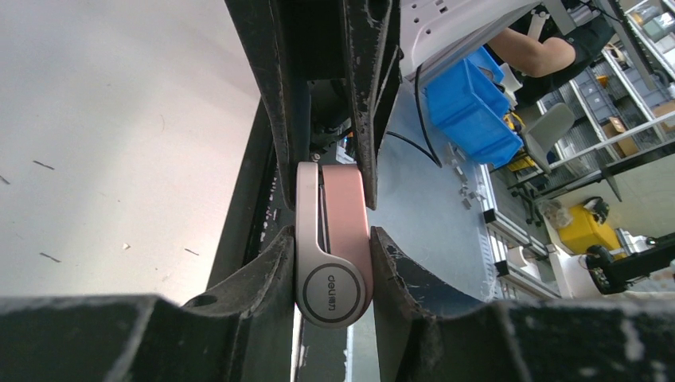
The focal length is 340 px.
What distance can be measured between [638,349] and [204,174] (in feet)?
1.148

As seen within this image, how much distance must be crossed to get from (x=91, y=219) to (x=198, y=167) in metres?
0.104

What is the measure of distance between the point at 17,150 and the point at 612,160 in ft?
16.765

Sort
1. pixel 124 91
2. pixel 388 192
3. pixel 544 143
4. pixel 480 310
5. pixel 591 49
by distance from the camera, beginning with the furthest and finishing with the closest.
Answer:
pixel 544 143
pixel 591 49
pixel 388 192
pixel 124 91
pixel 480 310

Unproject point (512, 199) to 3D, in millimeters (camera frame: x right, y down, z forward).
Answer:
(2096, 67, 4173)

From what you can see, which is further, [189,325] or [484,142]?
[484,142]

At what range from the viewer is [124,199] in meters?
0.280

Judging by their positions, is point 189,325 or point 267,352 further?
point 267,352

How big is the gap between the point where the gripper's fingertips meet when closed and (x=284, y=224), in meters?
0.236

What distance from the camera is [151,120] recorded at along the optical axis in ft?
1.064

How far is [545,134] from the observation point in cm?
363.3

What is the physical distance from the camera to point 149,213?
0.944 feet

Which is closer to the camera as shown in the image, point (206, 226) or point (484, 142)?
point (206, 226)

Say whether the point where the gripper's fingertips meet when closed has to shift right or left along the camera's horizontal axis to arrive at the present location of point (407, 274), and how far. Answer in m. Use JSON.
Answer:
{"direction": "right", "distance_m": 0.020}

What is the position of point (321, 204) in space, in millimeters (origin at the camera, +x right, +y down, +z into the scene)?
(-8, 4, 137)

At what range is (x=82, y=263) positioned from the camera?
0.798 ft

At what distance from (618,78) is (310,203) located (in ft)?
17.357

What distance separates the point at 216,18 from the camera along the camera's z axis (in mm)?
443

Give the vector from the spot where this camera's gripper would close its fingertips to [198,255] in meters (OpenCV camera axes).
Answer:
(-0.123, 0.037, 0.153)

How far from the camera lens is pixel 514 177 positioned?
445.5 centimetres

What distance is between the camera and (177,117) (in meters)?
0.345

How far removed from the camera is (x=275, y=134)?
0.143m

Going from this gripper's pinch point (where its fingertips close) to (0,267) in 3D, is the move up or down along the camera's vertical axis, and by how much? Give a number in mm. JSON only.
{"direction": "down", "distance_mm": 29}

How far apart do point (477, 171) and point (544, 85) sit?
2.509 feet

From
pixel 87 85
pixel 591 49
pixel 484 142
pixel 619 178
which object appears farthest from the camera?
pixel 619 178

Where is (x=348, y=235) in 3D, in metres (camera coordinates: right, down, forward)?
(0.003, 0.016, 0.130)

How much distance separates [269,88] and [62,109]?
0.795 feet
